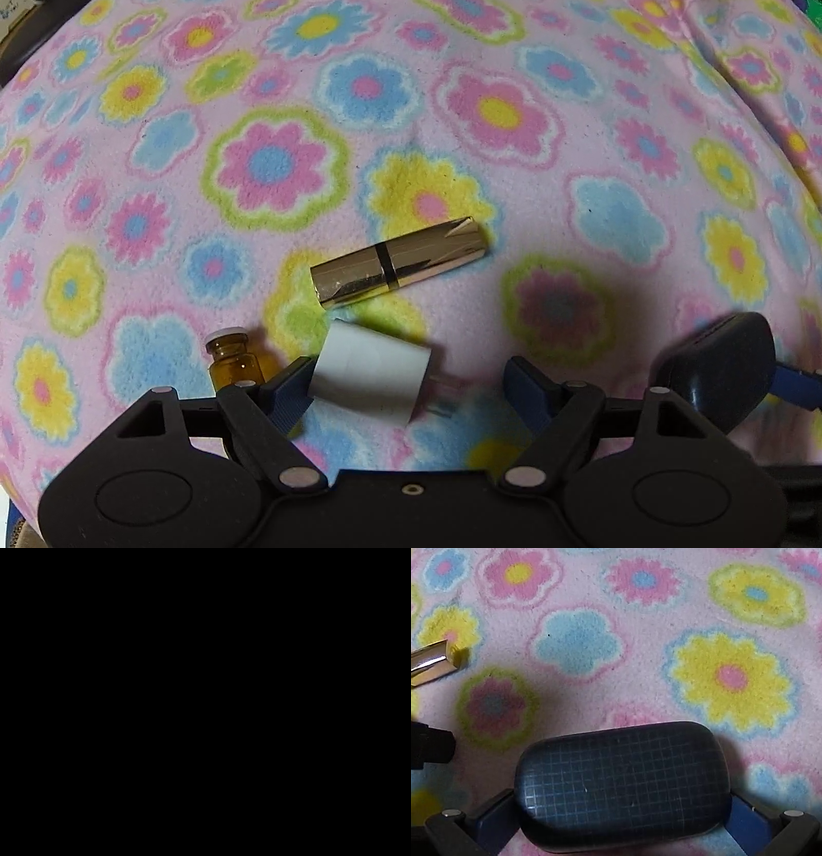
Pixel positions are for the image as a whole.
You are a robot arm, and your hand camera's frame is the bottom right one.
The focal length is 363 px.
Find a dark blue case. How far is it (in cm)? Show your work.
Pixel: (623, 785)
Opposite edges: (516, 802), (728, 774)
Span in the image = √((728 − 516)² + (802 − 774)²) = 214 px
Actual span ≈ 7.5 cm
Depth = focal length × actual span / span in the image = 363 × 7.5 / 214 = 12.7 cm
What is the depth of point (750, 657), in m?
0.183
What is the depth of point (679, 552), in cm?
22.9
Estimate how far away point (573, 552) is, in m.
0.243
